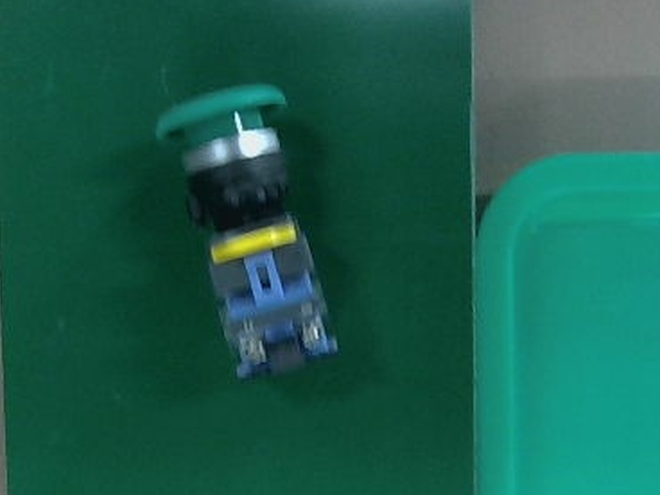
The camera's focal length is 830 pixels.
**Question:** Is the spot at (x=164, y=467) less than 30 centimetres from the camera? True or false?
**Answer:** True

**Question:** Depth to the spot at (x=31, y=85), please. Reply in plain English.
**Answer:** That's 25.4 centimetres.

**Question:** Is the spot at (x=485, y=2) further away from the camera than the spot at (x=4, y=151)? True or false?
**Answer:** True

